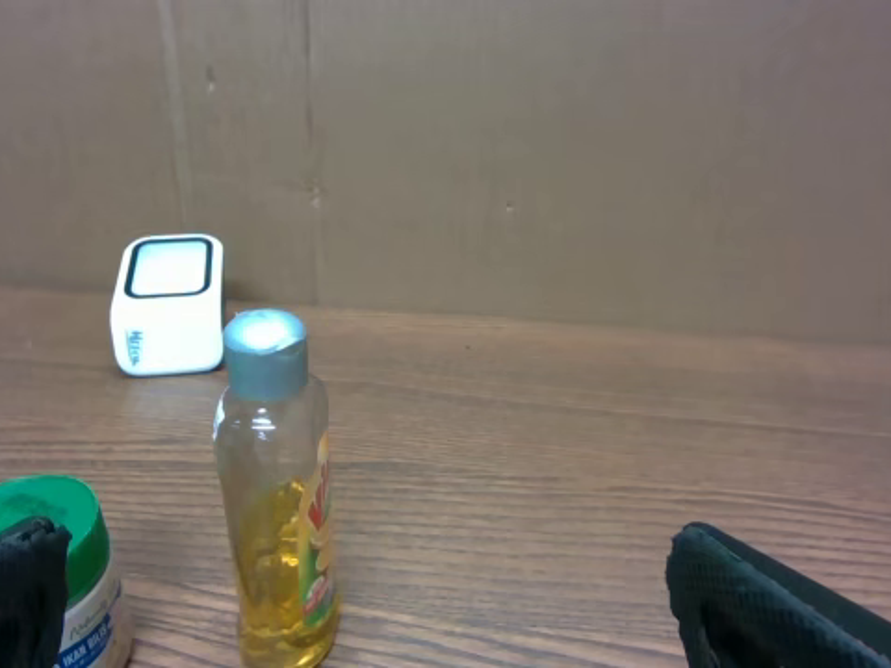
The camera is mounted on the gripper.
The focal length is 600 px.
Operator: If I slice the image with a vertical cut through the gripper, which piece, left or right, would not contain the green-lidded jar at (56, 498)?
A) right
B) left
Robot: A
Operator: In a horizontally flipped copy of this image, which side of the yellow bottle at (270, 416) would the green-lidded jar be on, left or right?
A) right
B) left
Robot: A
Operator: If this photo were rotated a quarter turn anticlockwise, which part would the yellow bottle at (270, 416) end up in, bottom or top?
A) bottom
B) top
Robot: A
